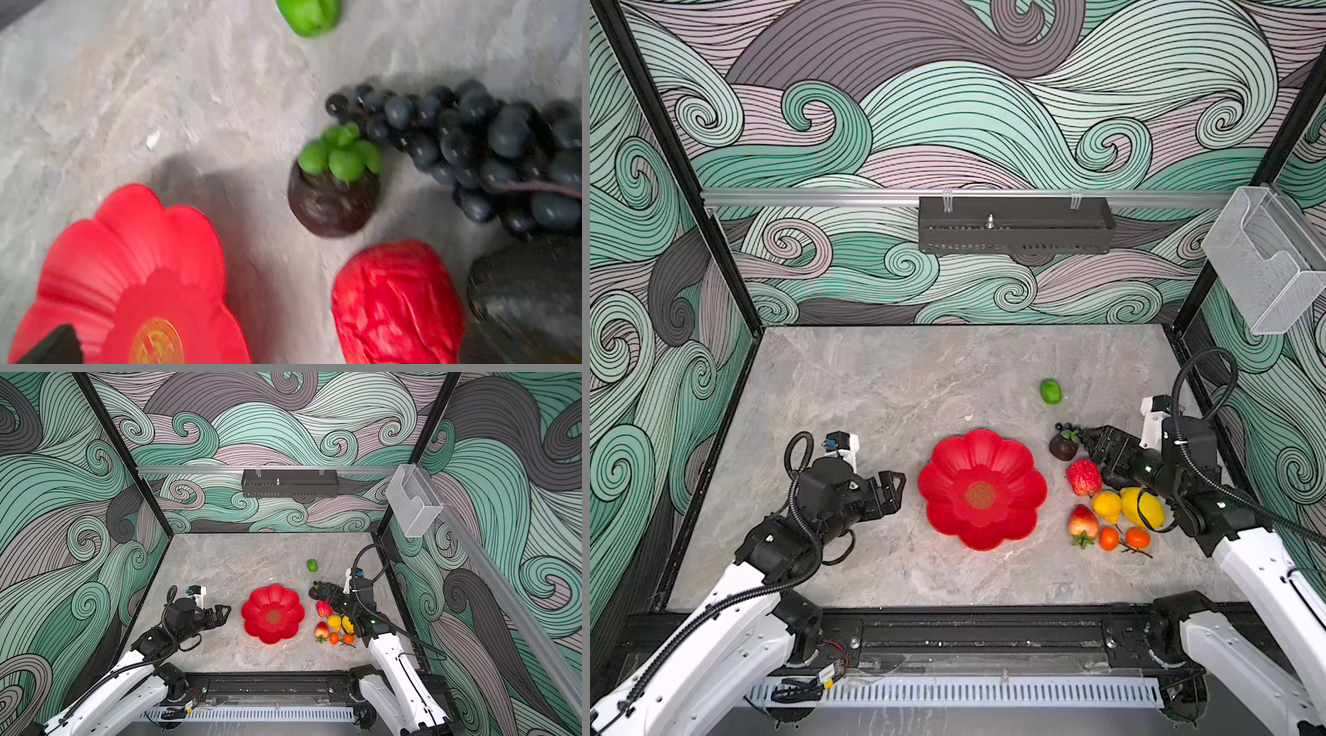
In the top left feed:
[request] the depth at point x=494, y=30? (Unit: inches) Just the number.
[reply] 10.2
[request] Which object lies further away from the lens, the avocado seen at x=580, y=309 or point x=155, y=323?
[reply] point x=155, y=323
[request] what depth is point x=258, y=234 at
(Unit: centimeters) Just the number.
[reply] 31.5
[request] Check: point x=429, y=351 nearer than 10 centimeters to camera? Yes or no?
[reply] no
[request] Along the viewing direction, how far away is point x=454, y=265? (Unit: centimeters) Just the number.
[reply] 24.9
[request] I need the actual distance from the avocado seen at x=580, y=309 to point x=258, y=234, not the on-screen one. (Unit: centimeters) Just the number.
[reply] 20.2
